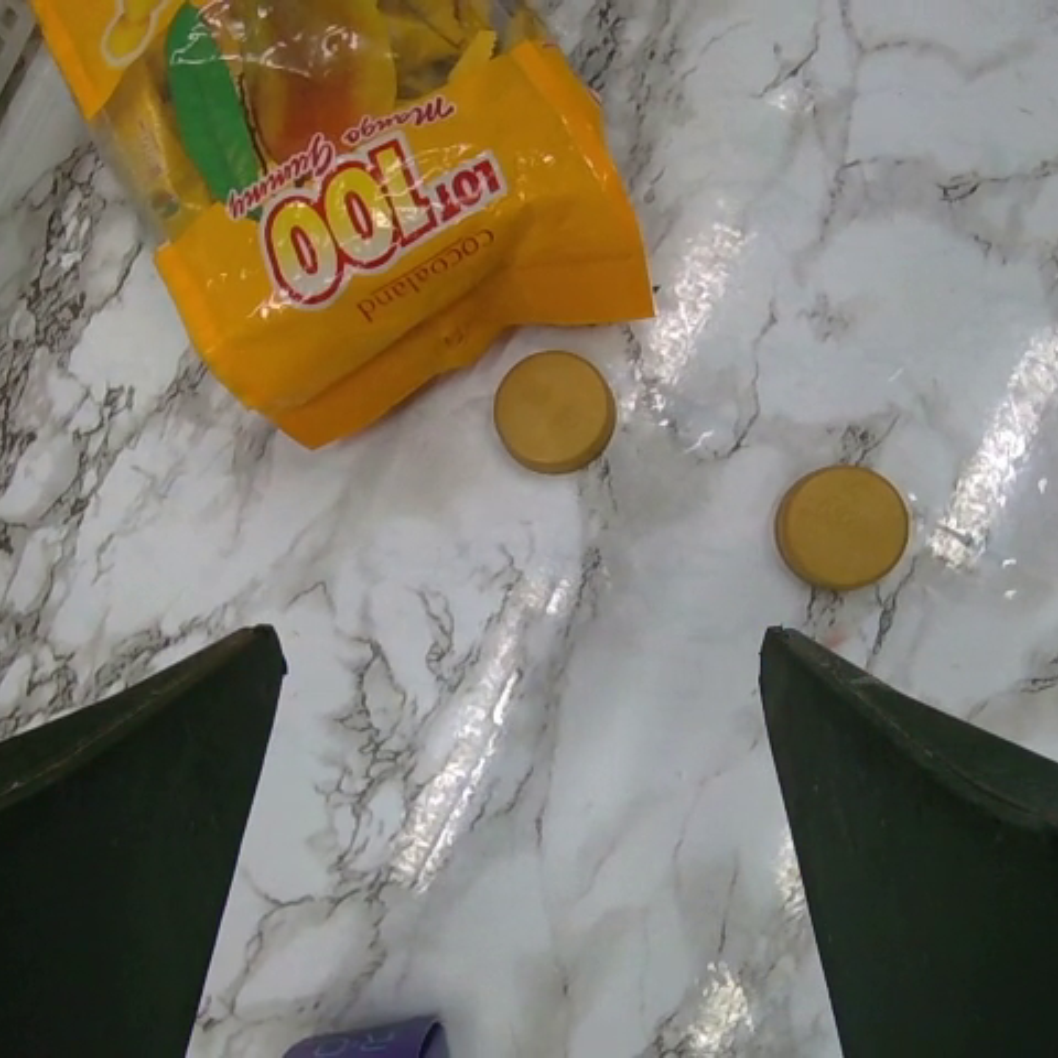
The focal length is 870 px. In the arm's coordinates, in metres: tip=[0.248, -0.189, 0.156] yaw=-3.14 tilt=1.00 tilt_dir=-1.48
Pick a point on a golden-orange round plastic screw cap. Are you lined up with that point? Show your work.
Golden-orange round plastic screw cap: pixel (843, 519)
Going straight down, the gripper lands at: (591, 645)
Offset right in the image ≈ 0.080 m
Offset up in the image ≈ 0.040 m
Image right, in the arm's axes = (cos(yaw), sin(yaw)) = (cos(-3.14), sin(-3.14)) = (-1.000, -0.002)
Image up, in the arm's axes = (-sin(yaw), cos(yaw)) = (0.002, -1.000)
Move = offset right × image right + offset up × image up = 0.080 × (-1.000, -0.002) + 0.040 × (0.002, -1.000) = (-0.080, -0.040) m
Target = tip + move = (0.248, -0.189) + (-0.080, -0.040) = (0.168, -0.229) m
Length of the move = √((-0.080)² + (-0.040)²) = 0.089 m
Lined up (within 0.02 m)? 0.089 ≥ 0.02, so no
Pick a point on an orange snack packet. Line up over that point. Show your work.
Orange snack packet: pixel (378, 186)
Going straight down, the gripper lands at: (591, 645)
Offset right in the image ≈ -0.050 m
Offset up in the image ≈ 0.123 m
Image right, in the arm's axes = (cos(yaw), sin(yaw)) = (cos(-3.14), sin(-3.14)) = (-1.000, -0.002)
Image up, in the arm's axes = (-sin(yaw), cos(yaw)) = (0.002, -1.000)
Move = offset right × image right + offset up × image up = -0.050 × (-1.000, -0.002) + 0.123 × (0.002, -1.000) = (0.050, -0.123) m
Target = tip + move = (0.248, -0.189) + (0.050, -0.123) = (0.298, -0.312) m
Length of the move = √(0.050² + (-0.123)²) = 0.133 m
Lined up to begin with (within 0.02 m)? 0.133 ≥ 0.02, so no
